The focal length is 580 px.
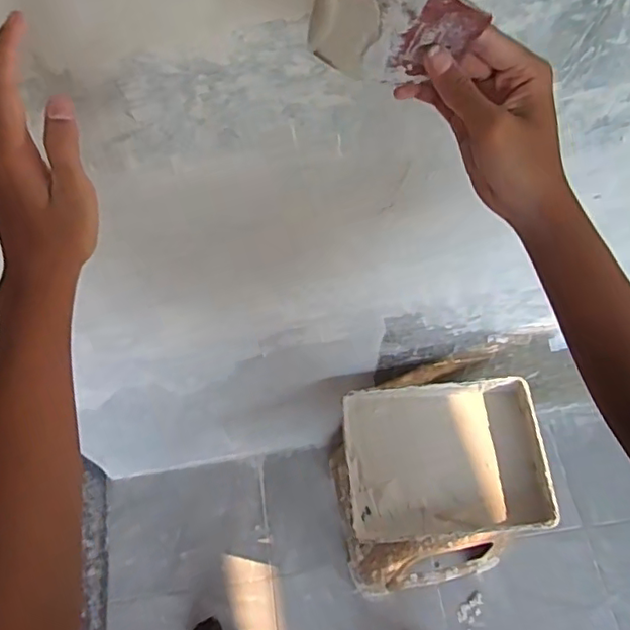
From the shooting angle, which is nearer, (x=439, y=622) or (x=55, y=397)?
(x=55, y=397)

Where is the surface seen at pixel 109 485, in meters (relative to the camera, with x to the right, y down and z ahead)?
(-0.547, 0.453, 1.547)

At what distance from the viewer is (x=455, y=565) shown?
52.08 inches

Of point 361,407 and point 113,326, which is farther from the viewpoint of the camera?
point 361,407

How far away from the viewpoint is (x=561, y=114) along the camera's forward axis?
1.922ft

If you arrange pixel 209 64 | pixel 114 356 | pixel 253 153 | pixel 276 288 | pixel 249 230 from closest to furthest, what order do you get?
1. pixel 209 64
2. pixel 253 153
3. pixel 249 230
4. pixel 276 288
5. pixel 114 356

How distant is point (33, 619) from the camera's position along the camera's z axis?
32.2 cm

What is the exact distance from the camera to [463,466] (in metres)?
1.072

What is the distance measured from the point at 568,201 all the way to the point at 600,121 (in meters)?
0.287

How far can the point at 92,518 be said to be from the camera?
1.511m

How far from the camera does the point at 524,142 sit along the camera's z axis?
1.163 ft

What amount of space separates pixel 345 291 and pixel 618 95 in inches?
17.53

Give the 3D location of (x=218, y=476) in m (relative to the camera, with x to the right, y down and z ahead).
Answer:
(-0.245, 0.409, 1.478)

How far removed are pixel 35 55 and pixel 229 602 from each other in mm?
1266

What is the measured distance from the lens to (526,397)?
1.070 m

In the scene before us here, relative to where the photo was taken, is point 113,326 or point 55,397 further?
point 113,326

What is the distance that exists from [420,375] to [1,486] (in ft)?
3.102

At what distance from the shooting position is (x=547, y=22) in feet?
1.627

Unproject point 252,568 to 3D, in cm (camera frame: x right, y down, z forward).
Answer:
(-14.9, 61.0, 139.7)

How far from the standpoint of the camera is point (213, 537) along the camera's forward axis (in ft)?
4.689

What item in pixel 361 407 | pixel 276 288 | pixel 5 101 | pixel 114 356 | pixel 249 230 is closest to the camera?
pixel 5 101

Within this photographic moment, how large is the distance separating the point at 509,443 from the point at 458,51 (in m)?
0.905

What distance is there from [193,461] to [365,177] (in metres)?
1.051
